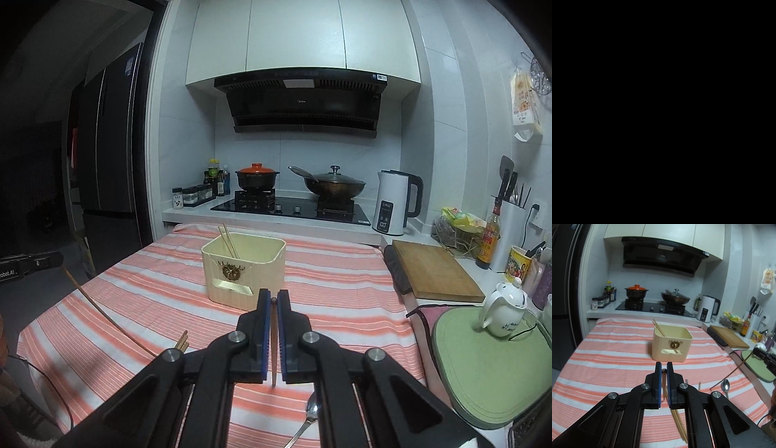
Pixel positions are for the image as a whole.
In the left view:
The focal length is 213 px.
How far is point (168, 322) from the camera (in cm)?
38.3
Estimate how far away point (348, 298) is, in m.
0.474
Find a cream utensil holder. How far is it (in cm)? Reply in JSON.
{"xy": [245, 269], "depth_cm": 40.0}
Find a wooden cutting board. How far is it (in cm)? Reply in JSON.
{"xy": [435, 273], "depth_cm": 42.1}
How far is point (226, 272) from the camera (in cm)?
41.4
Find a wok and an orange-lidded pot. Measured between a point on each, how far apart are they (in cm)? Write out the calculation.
Wok: pixel (333, 185), depth ≈ 92.0 cm
Orange-lidded pot: pixel (257, 177), depth ≈ 107.0 cm
Difference in the image plane ≈ 36.3 cm
Depth difference = 107.0 − 92.0 = 15.0 cm
Total distance = √(difference in the image plane² + depth difference²) = √(36.3² + 15.0²) = 39.3 cm
